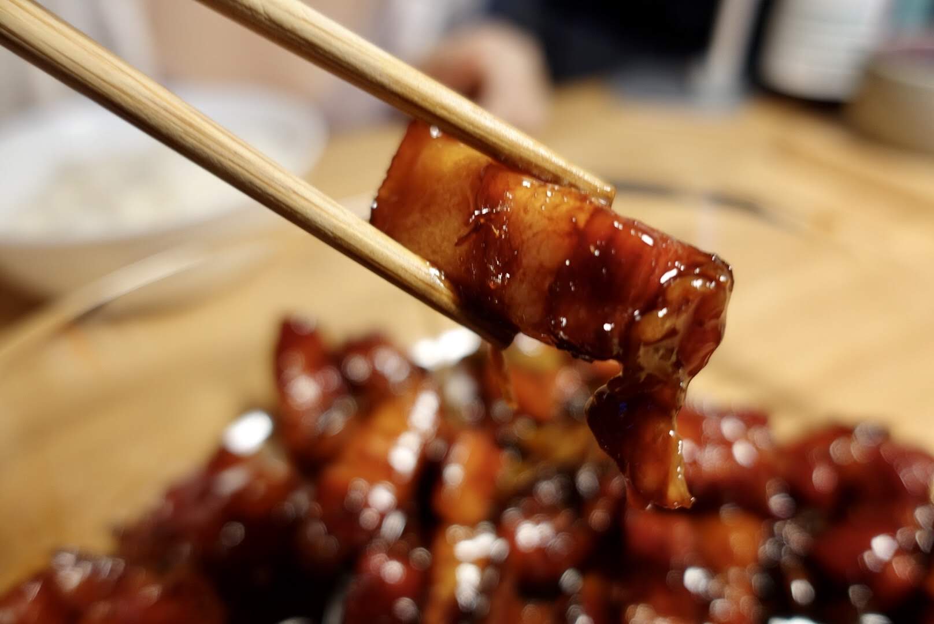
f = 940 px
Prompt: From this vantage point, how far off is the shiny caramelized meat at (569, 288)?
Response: 11.2 cm

